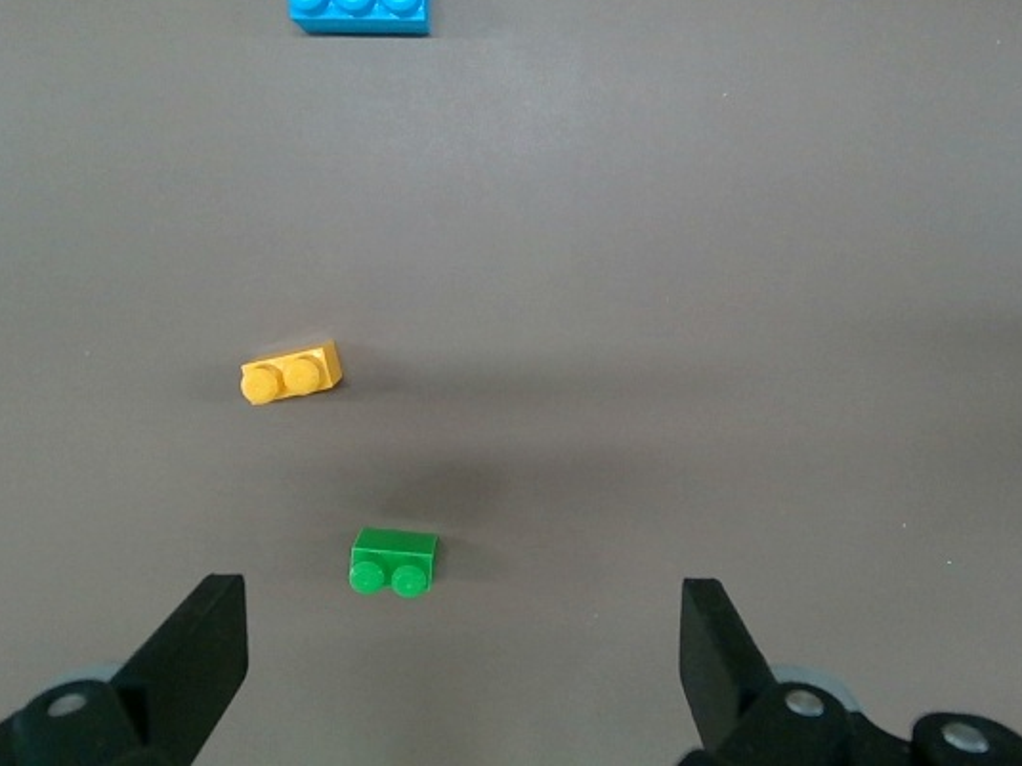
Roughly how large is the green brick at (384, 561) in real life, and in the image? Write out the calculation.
Real size ≈ 6.1 cm
Endpoints: (352, 559), (432, 566)
Size in pixels = √((432 − 352)² + (566 − 559)²) = 80 px
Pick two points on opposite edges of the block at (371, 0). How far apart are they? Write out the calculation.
Real size ≈ 9.6 cm
Endpoints: (287, 0), (428, 0)
Size in pixels = 428 − 287 = 141 px
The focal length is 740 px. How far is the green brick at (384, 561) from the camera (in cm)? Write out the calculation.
Distance from the camera = focal length × real size ÷ size in pixels = 740 × 6.1 ÷ 80 = 56.4 cm
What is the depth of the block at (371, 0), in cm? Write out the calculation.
Distance from the camera = focal length × real size ÷ size in pixels = 740 × 9.6 ÷ 141 = 50.4 cm
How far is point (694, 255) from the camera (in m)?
0.578
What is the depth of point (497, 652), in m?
0.624
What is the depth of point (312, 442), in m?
0.593
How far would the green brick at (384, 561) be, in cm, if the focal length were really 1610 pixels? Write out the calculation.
Distance from the camera = focal length × real size ÷ size in pixels = 1610 × 6.1 ÷ 80 = 122.8 cm
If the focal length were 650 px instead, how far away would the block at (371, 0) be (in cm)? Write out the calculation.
Distance from the camera = focal length × real size ÷ size in pixels = 650 × 9.6 ÷ 141 = 44.3 cm
